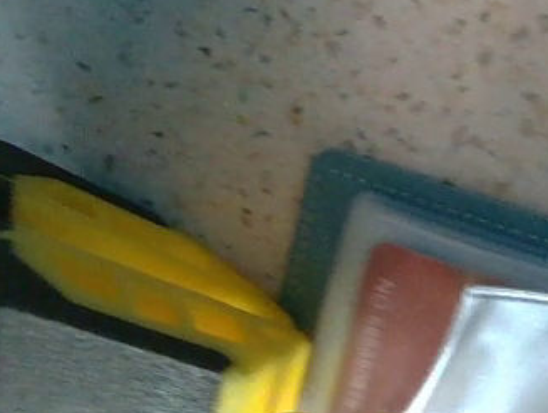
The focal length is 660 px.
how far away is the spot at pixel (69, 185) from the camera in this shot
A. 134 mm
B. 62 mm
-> A. 134 mm
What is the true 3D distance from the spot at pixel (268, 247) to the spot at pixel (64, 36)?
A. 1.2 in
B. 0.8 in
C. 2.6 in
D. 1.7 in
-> C. 2.6 in
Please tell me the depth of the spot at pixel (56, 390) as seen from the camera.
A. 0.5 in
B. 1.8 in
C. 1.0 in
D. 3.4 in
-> D. 3.4 in
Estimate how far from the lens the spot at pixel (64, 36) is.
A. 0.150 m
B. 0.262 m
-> A. 0.150 m
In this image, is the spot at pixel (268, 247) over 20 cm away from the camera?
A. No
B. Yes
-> A. No
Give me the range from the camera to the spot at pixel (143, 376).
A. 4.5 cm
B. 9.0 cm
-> B. 9.0 cm
